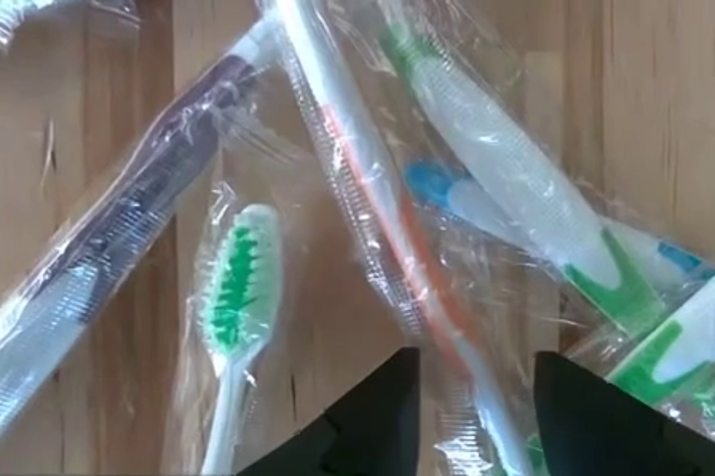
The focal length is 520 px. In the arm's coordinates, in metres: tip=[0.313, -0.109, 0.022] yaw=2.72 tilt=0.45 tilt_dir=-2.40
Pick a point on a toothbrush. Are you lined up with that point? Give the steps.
Toothbrush: pixel (241, 297)
Where the gripper would land: (478, 382)
Error right in the picture: about -0.048 m
Error up in the picture: about 0.017 m
Picture right, in the arm's axes = (cos(yaw), sin(yaw)) = (cos(2.72), sin(2.72)) = (-0.912, 0.409)
Picture up, in the arm's axes = (-sin(yaw), cos(yaw)) = (-0.409, -0.912)
Move = error right * picture right + error up * picture up = -0.048 * (-0.912, 0.409) + 0.017 * (-0.409, -0.912) = (0.037, -0.035) m
New position = tip + move = (0.313, -0.109) + (0.037, -0.035) = (0.350, -0.144) m
Distance to move = sqrt(0.037^2 + (-0.035)^2) = 0.051 m
Lined up (within 0.02 m)? 0.051 >= 0.02, so no
